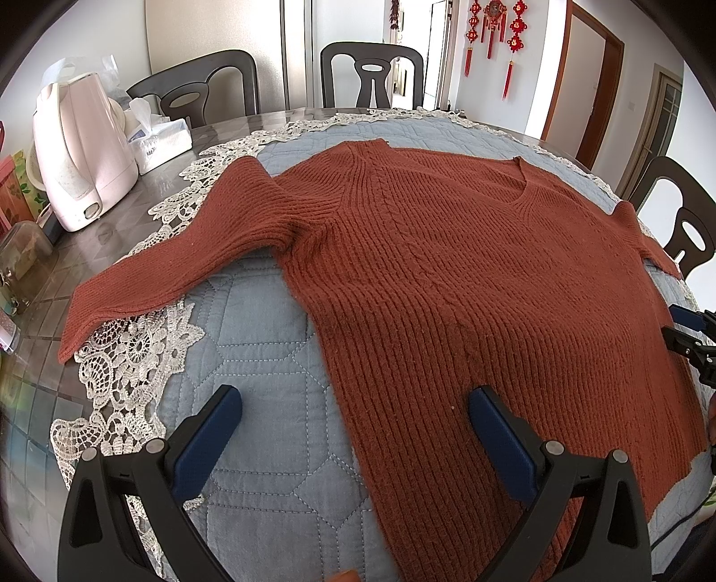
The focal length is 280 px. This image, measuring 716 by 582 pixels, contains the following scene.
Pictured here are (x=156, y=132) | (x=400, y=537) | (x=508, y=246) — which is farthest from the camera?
(x=156, y=132)

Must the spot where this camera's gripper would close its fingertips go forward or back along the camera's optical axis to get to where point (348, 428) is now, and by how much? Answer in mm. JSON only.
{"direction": "back", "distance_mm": 32}

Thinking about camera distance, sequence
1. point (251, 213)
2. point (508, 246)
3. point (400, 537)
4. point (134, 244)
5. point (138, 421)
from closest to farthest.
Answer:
point (400, 537), point (138, 421), point (251, 213), point (508, 246), point (134, 244)

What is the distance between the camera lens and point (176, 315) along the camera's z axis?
0.442ft

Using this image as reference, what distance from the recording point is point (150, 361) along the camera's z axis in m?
0.118

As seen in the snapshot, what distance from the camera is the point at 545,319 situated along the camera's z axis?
0.115 metres

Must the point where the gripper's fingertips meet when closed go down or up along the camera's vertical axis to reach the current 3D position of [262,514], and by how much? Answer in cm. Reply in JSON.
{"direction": "down", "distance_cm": 4.5}

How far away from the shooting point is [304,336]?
0.130 m

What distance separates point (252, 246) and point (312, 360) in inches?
2.63

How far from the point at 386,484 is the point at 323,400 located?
4.4 cm

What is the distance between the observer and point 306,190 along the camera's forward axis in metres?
0.188

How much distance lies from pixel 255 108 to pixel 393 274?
26.59 inches

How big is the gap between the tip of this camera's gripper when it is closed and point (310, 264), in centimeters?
6.4

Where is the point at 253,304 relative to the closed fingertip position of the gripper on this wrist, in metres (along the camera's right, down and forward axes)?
(-0.053, -0.037, 0.010)

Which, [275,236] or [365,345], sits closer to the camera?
[365,345]

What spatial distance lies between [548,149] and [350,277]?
2.011 ft

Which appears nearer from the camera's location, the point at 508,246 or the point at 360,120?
the point at 508,246

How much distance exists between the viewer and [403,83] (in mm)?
3519

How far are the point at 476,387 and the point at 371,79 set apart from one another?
111.0 centimetres

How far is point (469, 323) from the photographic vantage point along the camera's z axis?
115 mm

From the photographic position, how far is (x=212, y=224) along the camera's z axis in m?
0.149

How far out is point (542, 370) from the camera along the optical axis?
104 mm

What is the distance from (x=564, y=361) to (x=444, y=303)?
7.0 cm

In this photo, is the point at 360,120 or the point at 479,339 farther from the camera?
the point at 360,120

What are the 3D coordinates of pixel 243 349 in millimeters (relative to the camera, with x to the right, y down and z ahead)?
(-53, 20, 124)

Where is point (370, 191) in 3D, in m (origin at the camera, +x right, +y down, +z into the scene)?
(0.013, -0.087, 0.193)

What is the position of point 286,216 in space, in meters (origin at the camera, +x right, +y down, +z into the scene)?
(-0.037, -0.050, 0.142)
